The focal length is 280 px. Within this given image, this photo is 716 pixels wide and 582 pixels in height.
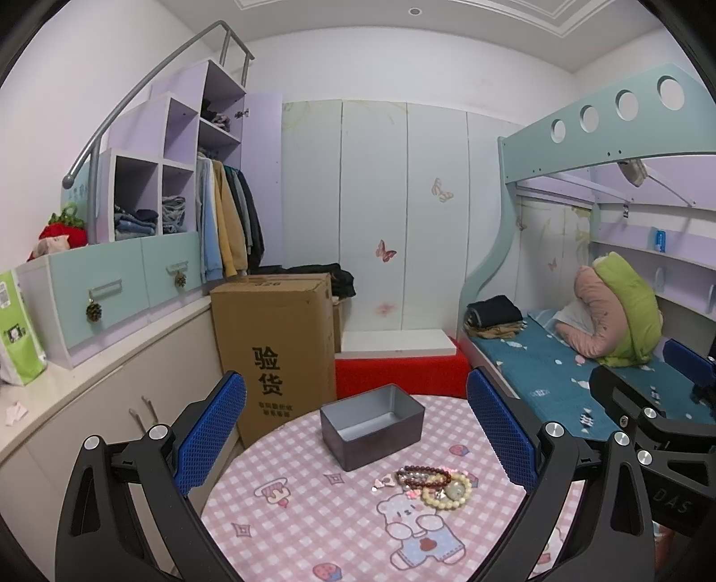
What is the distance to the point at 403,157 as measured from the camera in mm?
1491

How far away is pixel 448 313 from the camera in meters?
1.72

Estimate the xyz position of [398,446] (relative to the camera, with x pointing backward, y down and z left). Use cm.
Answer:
(-38.6, 23.2, -7.1)

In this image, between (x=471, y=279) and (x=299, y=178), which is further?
(x=471, y=279)

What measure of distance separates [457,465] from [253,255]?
139.0cm

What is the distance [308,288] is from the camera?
3.126 ft

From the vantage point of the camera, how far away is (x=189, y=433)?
0.07 meters

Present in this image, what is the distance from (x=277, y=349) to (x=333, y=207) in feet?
3.07

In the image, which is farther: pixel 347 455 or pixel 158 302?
pixel 158 302

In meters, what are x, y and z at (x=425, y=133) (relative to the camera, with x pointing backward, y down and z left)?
(-1.445, -1.014, -0.443)

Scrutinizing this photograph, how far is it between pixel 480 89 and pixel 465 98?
0.535 ft

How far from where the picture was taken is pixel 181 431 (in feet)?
0.21

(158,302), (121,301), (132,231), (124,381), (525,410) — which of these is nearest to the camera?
(525,410)

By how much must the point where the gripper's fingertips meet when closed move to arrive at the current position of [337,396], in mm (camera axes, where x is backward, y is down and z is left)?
(-1327, 509, 86)

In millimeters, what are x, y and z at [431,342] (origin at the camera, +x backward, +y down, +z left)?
(-1547, 255, -450)

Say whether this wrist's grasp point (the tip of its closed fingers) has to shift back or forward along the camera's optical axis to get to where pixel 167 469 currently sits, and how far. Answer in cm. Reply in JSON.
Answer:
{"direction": "back", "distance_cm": 8.2}

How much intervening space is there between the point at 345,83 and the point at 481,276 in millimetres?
1516

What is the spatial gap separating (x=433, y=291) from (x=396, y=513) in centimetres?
152.0

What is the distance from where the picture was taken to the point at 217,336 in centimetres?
102.3

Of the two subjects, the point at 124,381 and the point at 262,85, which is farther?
the point at 262,85

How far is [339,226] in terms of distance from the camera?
5.264 feet

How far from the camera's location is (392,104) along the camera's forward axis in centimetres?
140.3

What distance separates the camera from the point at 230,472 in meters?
0.33

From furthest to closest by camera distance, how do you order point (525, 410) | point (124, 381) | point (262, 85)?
1. point (262, 85)
2. point (124, 381)
3. point (525, 410)

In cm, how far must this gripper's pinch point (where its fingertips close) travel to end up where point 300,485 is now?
30.8

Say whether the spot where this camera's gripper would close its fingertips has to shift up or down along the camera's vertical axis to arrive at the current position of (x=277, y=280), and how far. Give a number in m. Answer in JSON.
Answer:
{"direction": "up", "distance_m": 0.111}

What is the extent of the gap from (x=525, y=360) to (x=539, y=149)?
42.43 inches
